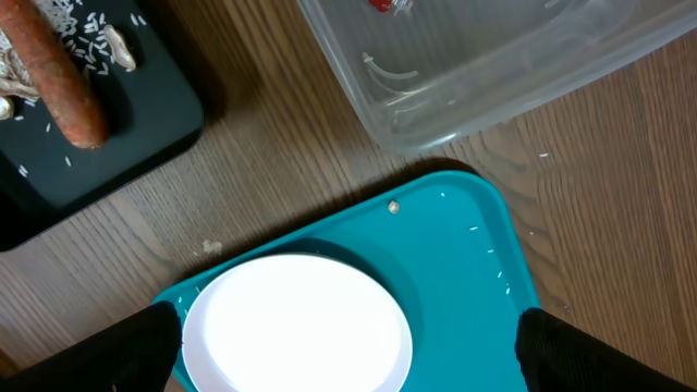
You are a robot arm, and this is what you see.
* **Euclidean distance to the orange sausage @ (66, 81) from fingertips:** 24 centimeters
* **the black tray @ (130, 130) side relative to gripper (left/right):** left
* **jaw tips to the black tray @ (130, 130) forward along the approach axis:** 17 centimeters
